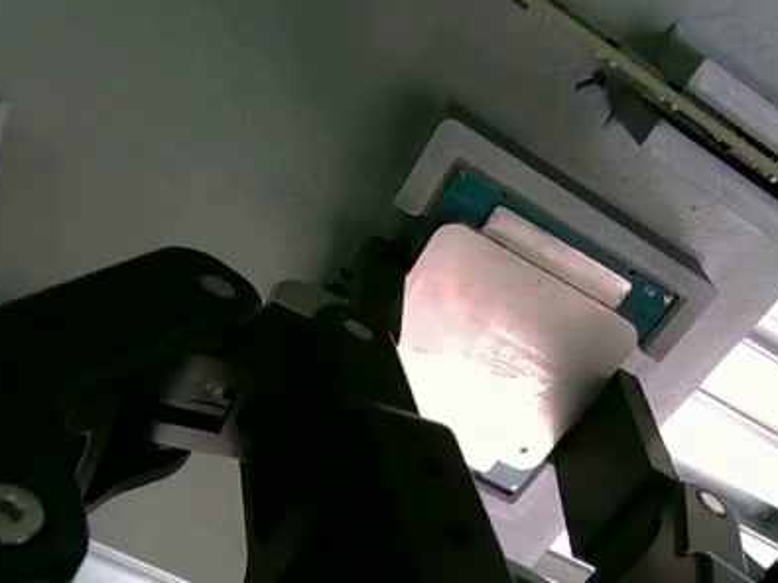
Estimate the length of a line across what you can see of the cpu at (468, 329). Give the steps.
Real span ≈ 4.4 cm
Edge pixels: (405, 277), (576, 417)
Span in pixels = √((576 - 405)² + (417 - 277)²) = 221 px
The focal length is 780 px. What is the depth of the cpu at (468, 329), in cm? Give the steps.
Depth = focal length · real span / span in pixels = 780 · 4.4 / 221 = 15.5 cm
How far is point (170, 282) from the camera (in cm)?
10.6
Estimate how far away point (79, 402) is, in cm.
8.6
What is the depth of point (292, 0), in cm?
12.9
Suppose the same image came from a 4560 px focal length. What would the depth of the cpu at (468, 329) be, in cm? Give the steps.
Depth = focal length · real span / span in pixels = 4560 · 4.4 / 221 = 90.8 cm
